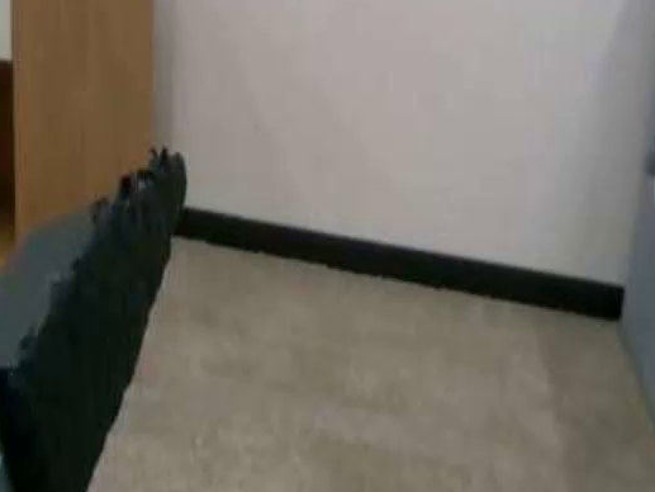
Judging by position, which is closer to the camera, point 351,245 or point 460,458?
point 460,458

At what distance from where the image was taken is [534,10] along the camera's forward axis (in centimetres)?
98.6

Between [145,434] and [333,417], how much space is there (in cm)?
21.9

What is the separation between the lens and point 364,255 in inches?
44.08

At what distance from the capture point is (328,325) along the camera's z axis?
0.963 meters

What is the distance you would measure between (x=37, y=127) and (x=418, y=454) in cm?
56.3

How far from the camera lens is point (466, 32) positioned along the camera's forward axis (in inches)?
39.99

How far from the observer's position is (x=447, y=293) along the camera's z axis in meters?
1.089

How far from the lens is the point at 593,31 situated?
3.184 ft

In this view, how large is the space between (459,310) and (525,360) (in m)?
0.150

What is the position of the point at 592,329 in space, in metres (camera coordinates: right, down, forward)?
(0.449, 0.105, 1.027)

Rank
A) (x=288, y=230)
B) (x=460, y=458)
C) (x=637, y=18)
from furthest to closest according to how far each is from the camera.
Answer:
(x=288, y=230) → (x=637, y=18) → (x=460, y=458)

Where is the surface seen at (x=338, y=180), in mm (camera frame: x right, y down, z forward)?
(23, -88, 1109)

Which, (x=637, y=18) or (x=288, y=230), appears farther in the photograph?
(x=288, y=230)

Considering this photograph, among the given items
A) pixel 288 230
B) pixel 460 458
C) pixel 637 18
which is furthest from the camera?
pixel 288 230

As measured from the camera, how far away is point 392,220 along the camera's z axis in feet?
3.614

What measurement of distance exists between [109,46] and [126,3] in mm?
64

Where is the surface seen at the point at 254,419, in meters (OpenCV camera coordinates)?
(-0.086, 0.154, 0.763)

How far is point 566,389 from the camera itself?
871 millimetres

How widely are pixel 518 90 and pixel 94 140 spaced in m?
0.674

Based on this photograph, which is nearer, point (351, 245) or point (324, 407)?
point (324, 407)

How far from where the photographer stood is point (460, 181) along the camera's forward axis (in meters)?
1.064

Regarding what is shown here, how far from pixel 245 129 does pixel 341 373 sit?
42.7cm
